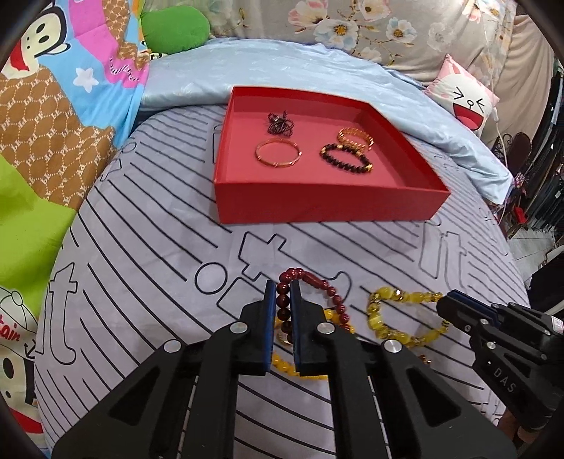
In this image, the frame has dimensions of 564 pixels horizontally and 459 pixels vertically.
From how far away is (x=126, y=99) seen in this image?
10.22 inches

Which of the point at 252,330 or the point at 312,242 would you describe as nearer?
the point at 252,330

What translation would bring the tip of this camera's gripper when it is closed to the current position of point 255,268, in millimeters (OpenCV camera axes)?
(-20, -5, 32)

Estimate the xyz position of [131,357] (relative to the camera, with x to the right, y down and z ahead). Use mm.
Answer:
(-106, 89, 105)

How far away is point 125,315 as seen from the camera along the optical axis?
0.397ft

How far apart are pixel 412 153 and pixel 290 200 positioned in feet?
0.651

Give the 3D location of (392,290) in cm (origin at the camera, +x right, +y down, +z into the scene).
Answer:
(9.3, 5.1, 16.2)

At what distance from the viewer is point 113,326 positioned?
113mm

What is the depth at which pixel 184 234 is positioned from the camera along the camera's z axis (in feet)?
0.560

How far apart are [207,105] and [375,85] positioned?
0.502 meters

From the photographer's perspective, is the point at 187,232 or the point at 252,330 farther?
the point at 187,232

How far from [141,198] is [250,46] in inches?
34.33

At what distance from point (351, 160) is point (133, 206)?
267mm

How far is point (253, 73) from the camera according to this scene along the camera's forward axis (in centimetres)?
37.2

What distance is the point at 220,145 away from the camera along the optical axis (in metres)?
0.171

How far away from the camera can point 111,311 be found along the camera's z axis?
11.9 centimetres

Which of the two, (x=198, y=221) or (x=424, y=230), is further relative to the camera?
(x=424, y=230)

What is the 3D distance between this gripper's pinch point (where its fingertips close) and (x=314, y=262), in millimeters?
50

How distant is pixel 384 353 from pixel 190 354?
70 millimetres

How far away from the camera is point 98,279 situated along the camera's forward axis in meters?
0.130

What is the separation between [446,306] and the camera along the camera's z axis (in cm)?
12.7

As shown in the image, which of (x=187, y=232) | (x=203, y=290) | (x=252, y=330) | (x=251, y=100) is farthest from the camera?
(x=251, y=100)

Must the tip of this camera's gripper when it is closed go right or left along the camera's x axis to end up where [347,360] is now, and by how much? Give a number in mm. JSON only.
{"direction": "right", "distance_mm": 21}

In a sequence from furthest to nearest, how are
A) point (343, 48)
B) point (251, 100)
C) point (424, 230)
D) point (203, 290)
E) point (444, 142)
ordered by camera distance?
1. point (343, 48)
2. point (444, 142)
3. point (251, 100)
4. point (424, 230)
5. point (203, 290)

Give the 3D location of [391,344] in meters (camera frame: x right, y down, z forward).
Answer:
(0.040, 0.042, 0.064)

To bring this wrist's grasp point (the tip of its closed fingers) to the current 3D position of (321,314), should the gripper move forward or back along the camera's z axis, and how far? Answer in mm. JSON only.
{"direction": "back", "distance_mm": 41}

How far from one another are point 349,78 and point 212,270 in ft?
2.006
